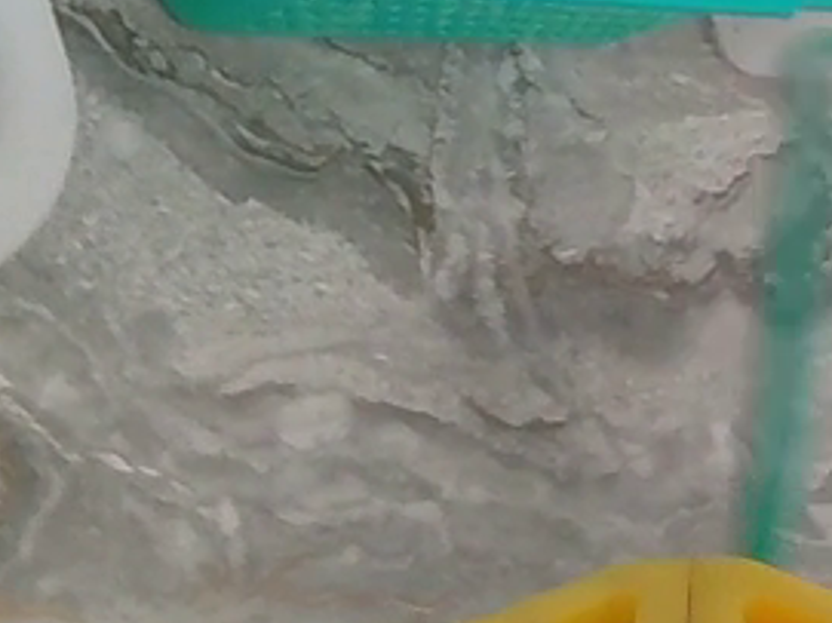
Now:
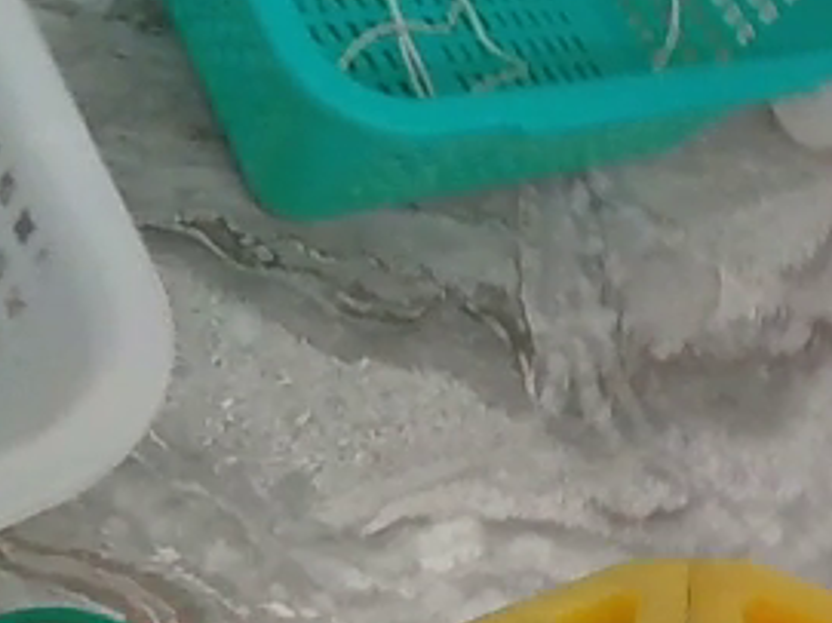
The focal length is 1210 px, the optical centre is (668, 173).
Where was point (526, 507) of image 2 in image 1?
[400, 395]
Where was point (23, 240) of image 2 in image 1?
out of view
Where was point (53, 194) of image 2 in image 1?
out of view
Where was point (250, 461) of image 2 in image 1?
[106, 291]
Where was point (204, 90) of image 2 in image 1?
out of view
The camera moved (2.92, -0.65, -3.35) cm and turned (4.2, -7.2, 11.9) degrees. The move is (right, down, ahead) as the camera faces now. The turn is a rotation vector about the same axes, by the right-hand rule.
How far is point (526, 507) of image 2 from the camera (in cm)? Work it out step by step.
Match in image 1: (400, 395)
Lens distortion: small
Without the rotation = (400, 395) rotated by (-4.2, 7.2, -11.9) degrees = (612, 518)
Parallax in x = 612 - 526 = 86 px
Pixels from centre = 612 - 668 = -56 px
Depth = (focal length × move right - pixels from centre × move ahead) / parallax = (1210 × 2.92 - (-56) × (-3.35)) / 86 = (3533.2 - 187.6) / 86 = 3345.6 / 86 = 38.9 cm
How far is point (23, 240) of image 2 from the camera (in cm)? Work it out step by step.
Match in image 1: out of view, so can't triangulate
Depth ≈ 25.8 cm
